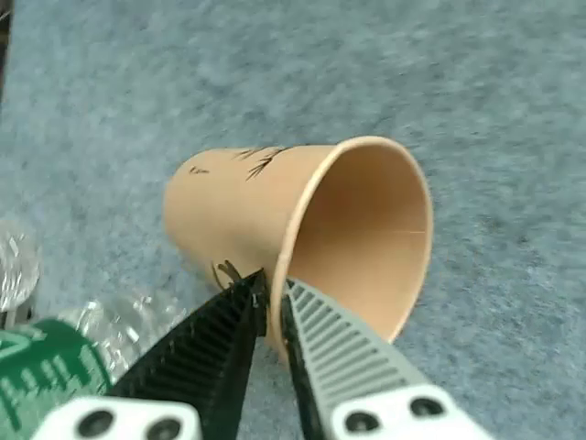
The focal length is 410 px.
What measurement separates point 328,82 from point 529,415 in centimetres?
14.9

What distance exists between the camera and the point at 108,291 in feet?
0.733

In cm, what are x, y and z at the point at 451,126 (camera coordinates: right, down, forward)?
(5.7, -3.4, 15.0)

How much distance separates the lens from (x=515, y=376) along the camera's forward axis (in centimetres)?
15.7

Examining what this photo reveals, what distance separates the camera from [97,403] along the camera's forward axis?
7.5cm

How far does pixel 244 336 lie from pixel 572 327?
0.119 m

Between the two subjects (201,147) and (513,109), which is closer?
(513,109)

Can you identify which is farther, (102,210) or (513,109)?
(102,210)

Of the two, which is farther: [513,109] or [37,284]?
[37,284]

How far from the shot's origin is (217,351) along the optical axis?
0.096 m

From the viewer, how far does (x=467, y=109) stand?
14.7cm

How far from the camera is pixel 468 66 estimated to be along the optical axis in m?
0.145

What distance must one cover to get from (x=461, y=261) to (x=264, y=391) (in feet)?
0.357

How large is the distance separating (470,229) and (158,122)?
144 mm

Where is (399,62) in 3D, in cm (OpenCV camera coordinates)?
(3.9, -5.8, 15.2)

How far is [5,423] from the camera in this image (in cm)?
14.3

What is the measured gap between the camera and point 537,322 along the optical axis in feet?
0.495
